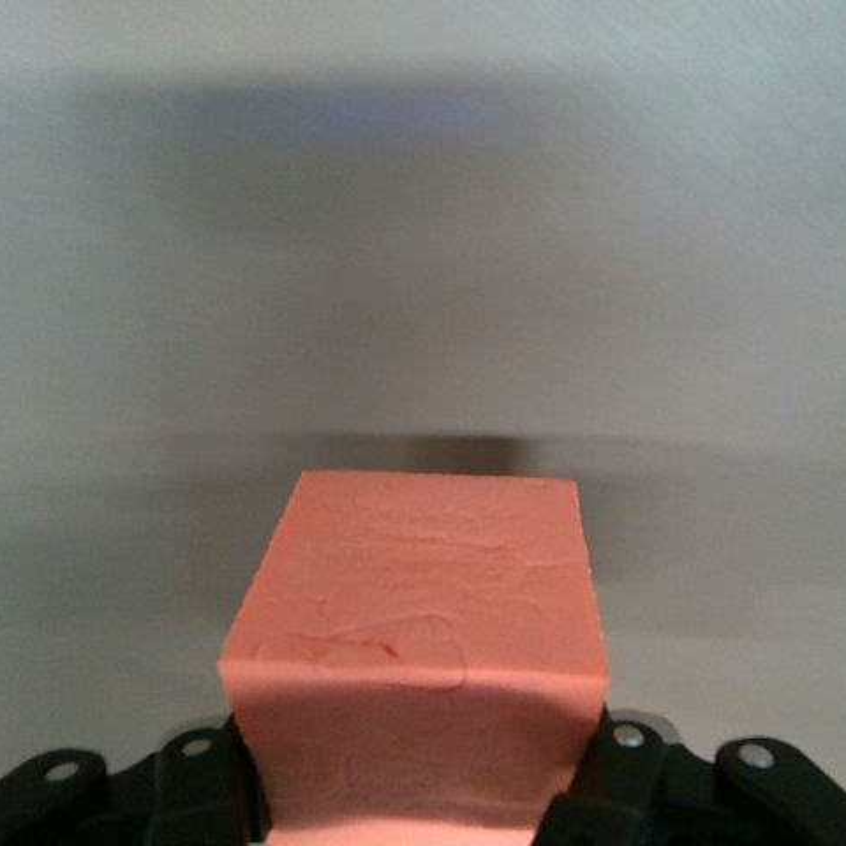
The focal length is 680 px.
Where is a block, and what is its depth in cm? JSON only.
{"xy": [413, 661], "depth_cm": 11.3}
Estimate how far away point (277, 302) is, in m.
0.16
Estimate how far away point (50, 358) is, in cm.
17.2
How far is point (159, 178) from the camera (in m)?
0.15
